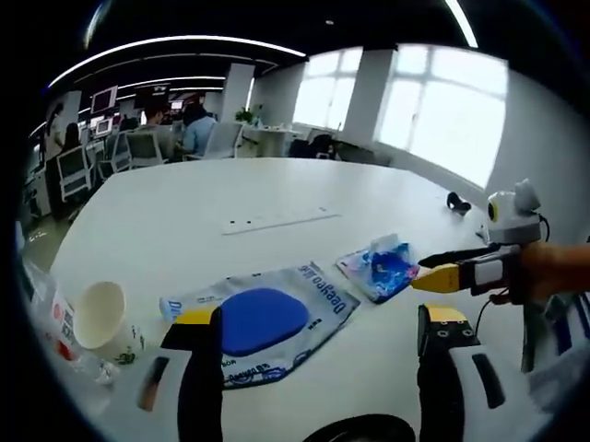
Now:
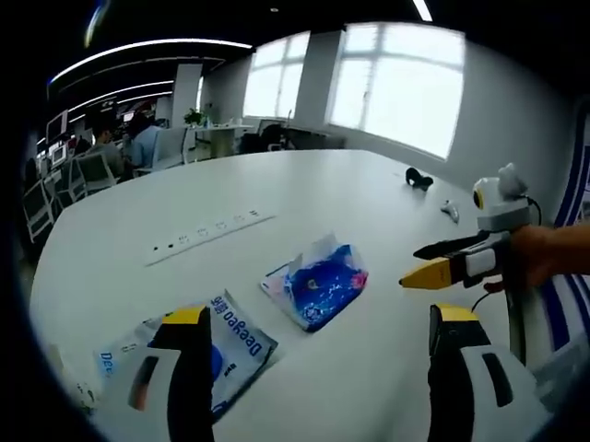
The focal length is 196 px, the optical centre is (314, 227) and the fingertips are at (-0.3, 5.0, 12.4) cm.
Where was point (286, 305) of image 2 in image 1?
[359, 281]
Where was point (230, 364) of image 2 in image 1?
[315, 319]
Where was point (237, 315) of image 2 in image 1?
[325, 280]
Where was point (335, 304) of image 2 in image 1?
[395, 286]
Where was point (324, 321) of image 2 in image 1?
[387, 297]
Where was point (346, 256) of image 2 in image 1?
[404, 252]
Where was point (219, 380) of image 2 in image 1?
[303, 333]
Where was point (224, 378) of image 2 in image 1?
[308, 330]
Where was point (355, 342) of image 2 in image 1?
[409, 316]
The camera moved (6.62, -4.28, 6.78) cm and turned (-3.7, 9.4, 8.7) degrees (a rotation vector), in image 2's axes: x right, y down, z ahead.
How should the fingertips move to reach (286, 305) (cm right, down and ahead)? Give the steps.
In image 1: (359, 281)
Lens distortion: too large to triangulate
Depth by eye: about 22.6 cm
Right of the camera: about -3.4 cm
Down from the camera: about 9.6 cm
From the fingertips = (right, down, depth) - fingertips = (-3.4, 9.6, 22.6) - (-0.3, 5.0, 12.4) = (-3.1, 4.6, 10.2) cm
Between the fingers? no
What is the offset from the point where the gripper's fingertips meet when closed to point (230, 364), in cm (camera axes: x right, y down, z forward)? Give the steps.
In image 1: (315, 319)
Lens distortion: too large to triangulate
Depth by eye: about 14.8 cm
Right of the camera: about -8.5 cm
Down from the camera: about 13.8 cm
From the fingertips = (right, down, depth) - fingertips = (-8.5, 13.8, 14.8) - (-0.3, 5.0, 12.4) = (-8.2, 8.8, 2.4) cm
Between the fingers? no
